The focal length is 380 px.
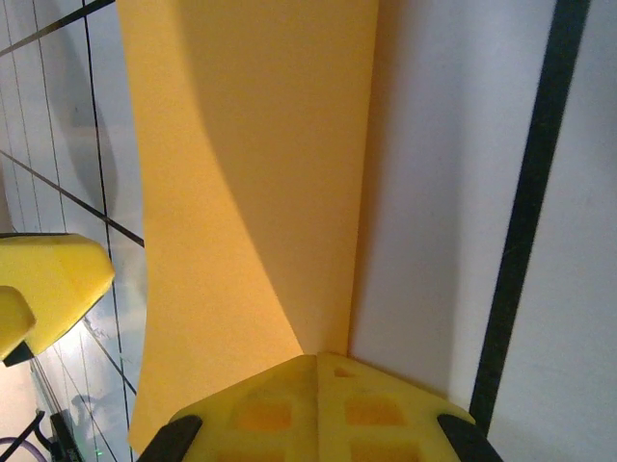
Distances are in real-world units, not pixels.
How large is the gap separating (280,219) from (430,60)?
0.05 meters

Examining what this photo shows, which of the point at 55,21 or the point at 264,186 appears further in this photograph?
the point at 55,21

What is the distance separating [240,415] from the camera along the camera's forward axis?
0.221 feet

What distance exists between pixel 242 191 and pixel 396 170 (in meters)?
0.05

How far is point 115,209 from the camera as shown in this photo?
0.19 m

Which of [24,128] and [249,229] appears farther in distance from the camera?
[24,128]

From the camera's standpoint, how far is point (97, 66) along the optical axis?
17.5cm

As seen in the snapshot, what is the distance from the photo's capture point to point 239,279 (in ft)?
0.37

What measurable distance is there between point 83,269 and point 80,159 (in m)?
0.09

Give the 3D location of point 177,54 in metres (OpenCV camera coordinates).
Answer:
(-0.039, -0.054, 0.113)

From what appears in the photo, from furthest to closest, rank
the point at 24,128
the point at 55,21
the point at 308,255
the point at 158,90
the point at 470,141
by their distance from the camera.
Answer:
the point at 24,128 → the point at 55,21 → the point at 158,90 → the point at 308,255 → the point at 470,141

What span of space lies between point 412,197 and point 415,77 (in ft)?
0.07

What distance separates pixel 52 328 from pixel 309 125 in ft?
0.54

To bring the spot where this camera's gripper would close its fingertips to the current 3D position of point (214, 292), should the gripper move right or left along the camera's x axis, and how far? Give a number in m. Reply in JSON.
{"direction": "left", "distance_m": 0.033}

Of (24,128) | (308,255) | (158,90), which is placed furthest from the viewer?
(24,128)

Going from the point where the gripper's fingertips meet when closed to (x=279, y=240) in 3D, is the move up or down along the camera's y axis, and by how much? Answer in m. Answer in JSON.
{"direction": "up", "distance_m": 0.033}

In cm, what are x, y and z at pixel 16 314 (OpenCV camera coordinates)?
(-8.8, 2.4, 11.4)

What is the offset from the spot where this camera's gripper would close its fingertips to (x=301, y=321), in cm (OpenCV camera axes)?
(-0.4, -1.2, 0.3)

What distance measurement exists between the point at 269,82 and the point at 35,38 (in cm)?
25.5

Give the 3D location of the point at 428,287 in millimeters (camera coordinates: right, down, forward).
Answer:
(22, 10, 71)

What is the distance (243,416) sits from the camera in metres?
0.07

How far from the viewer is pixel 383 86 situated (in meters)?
0.07

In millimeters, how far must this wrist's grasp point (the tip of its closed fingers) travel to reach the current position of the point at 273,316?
20

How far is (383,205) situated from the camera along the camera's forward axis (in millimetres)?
75

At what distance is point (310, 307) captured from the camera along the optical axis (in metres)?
0.09

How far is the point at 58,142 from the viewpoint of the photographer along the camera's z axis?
252 millimetres
